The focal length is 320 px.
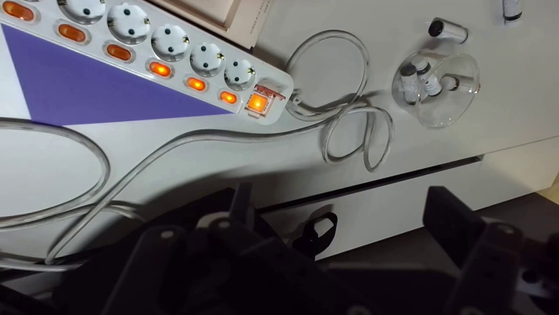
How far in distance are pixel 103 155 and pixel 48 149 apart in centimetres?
5.7

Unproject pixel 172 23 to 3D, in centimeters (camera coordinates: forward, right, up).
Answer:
(33.4, -11.3, 14.1)

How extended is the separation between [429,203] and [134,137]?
367mm

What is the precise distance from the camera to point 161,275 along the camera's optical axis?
8.8 cm

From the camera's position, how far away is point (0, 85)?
0.334 metres

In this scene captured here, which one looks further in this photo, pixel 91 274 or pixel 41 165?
pixel 91 274

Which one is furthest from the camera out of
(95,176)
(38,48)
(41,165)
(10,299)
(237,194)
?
(10,299)

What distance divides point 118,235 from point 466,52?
64.0cm

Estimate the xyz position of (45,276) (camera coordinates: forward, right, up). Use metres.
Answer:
(0.454, -0.334, -0.166)

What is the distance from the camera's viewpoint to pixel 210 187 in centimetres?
48.9

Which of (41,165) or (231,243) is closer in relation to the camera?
(231,243)

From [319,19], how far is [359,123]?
18.7cm

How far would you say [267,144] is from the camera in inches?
19.32

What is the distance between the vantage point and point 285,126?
0.486m

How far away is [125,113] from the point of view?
393 mm

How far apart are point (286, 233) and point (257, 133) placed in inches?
8.65

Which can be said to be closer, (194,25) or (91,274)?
(194,25)

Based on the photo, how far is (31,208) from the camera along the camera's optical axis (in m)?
0.404

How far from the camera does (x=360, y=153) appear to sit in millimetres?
577

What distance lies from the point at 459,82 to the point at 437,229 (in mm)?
499

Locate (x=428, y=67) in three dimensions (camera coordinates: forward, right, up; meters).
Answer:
(0.517, 0.237, 0.148)

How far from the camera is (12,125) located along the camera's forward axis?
1.146 feet

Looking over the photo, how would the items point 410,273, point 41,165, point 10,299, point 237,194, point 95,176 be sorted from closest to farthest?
1. point 410,273
2. point 237,194
3. point 41,165
4. point 95,176
5. point 10,299
